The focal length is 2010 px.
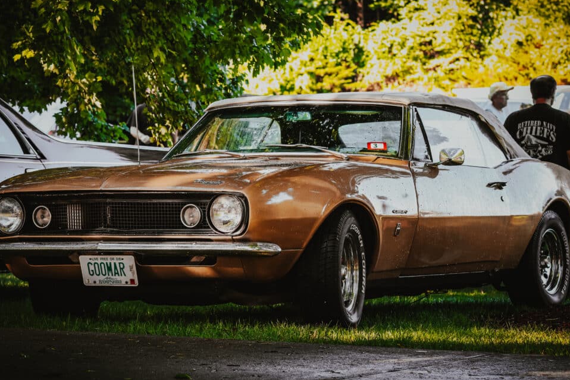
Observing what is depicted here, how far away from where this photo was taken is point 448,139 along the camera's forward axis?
47.2ft

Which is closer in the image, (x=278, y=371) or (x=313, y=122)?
(x=278, y=371)

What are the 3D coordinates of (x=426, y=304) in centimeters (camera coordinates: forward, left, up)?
(1614, -113, -92)

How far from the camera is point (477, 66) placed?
57.3 metres

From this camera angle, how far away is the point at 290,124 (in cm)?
1349

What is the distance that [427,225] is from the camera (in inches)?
514

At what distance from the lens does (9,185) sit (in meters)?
12.3

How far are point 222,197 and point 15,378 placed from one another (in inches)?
112

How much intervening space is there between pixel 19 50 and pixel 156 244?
9394mm

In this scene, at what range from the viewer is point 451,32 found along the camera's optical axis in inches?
2213

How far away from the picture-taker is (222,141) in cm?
1385

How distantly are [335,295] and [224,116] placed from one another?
10.2ft

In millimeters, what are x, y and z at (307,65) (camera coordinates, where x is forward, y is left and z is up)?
(55283, -613, 3432)

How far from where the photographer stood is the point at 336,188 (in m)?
11.4

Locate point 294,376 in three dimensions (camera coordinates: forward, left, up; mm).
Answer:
(8751, -40, -810)

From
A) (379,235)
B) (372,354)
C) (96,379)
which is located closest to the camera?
(96,379)

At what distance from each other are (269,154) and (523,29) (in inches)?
1989

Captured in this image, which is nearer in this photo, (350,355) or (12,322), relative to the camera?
(350,355)

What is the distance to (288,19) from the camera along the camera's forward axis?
65.2 feet

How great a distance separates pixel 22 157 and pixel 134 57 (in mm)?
5887

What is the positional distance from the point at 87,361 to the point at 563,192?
25.3 feet

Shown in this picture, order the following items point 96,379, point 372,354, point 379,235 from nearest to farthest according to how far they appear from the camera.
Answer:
1. point 96,379
2. point 372,354
3. point 379,235
